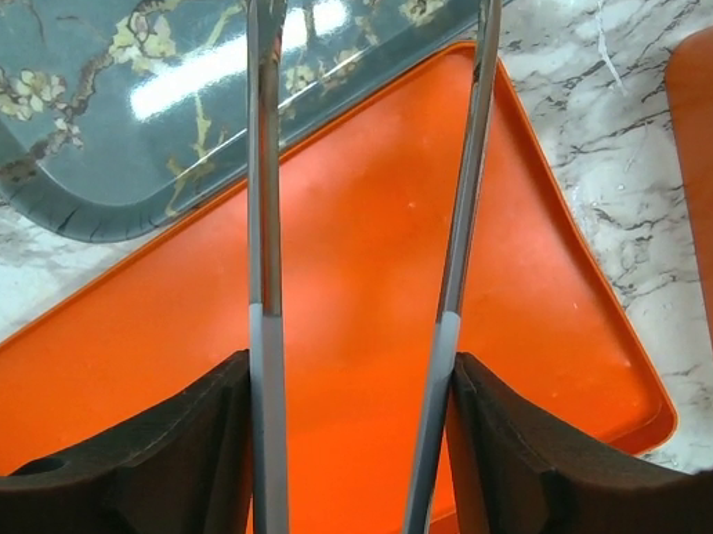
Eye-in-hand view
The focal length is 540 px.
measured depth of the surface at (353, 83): 20 cm.
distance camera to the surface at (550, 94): 21 cm.
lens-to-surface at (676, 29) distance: 20 cm.
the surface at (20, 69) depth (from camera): 22 cm.
